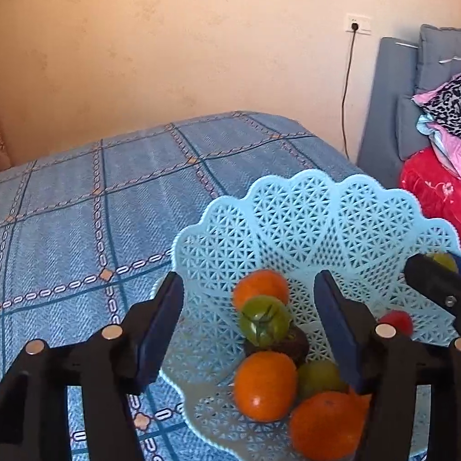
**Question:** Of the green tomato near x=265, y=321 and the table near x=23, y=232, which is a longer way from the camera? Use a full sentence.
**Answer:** Between the green tomato near x=265, y=321 and the table near x=23, y=232, the more distant from the lens is the table.

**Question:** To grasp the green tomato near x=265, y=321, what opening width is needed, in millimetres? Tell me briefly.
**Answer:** Width-wise, the green tomato near x=265, y=321 comes in at 32 millimetres.

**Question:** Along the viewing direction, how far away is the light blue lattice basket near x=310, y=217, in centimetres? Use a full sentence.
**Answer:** The distance between the lens and the light blue lattice basket near x=310, y=217 is 23.4 centimetres.

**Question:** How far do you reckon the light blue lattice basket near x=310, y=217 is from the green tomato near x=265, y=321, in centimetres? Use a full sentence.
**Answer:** In the real scene, the light blue lattice basket near x=310, y=217 and the green tomato near x=265, y=321 are separated by 10.7 centimetres, point to point.

